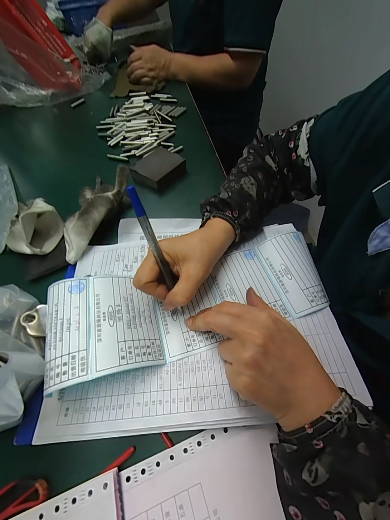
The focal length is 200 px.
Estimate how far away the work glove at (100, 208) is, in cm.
30.5
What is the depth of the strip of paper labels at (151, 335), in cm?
22.8
